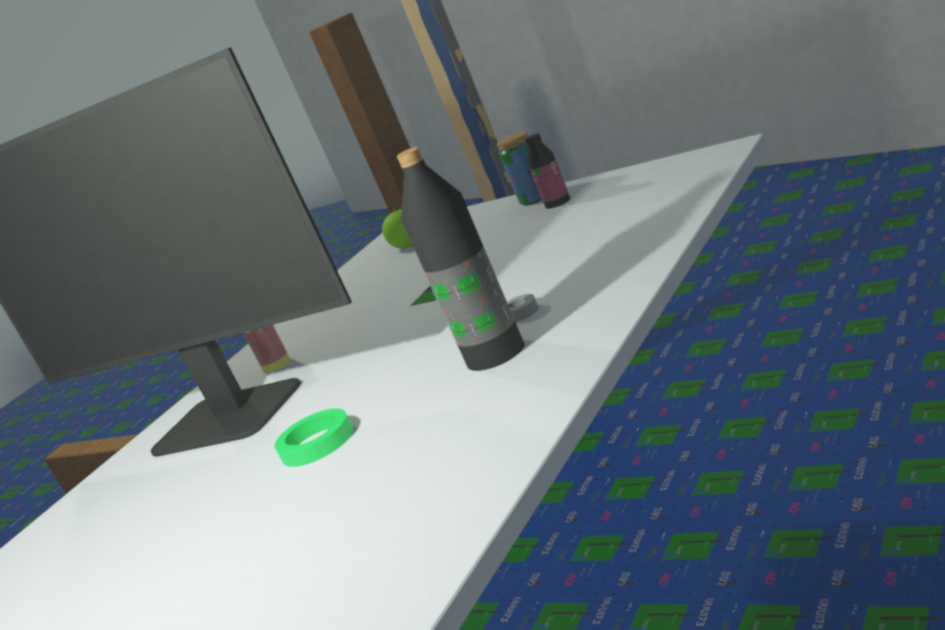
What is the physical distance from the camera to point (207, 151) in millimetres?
1459

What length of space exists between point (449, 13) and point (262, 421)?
4.34m

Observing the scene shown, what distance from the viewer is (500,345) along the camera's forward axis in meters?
1.44

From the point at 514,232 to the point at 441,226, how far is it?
632 mm

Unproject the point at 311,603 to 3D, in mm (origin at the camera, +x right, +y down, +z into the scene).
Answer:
(-164, 295, 1078)

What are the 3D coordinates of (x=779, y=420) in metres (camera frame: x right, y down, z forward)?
(0.795, 0.274, 2.742)

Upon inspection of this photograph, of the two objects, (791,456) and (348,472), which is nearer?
(348,472)

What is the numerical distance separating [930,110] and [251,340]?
3.16m

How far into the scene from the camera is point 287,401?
1.65m

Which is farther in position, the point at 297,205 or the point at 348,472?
the point at 297,205

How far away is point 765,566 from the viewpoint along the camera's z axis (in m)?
2.25

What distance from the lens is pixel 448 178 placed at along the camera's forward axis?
629.4cm

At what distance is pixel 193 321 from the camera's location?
160.8 cm

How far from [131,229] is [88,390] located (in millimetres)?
4489

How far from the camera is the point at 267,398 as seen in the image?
1.67 meters

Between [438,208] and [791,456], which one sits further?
[791,456]

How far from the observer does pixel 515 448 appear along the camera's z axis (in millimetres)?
1210
